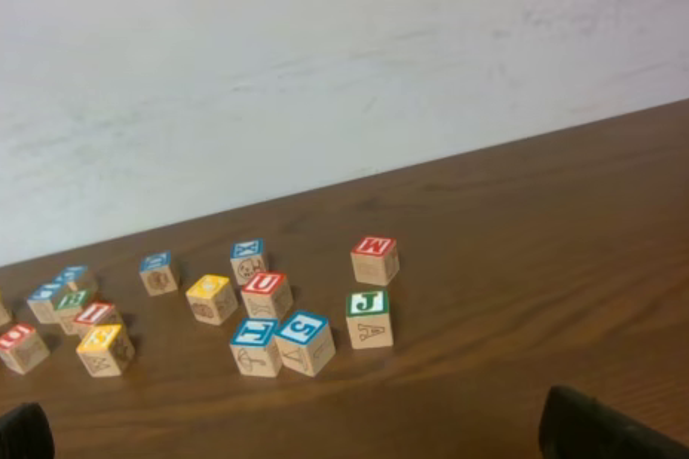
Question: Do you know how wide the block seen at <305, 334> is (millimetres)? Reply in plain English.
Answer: Edge to edge, the block seen at <305, 334> spans 43 mm.

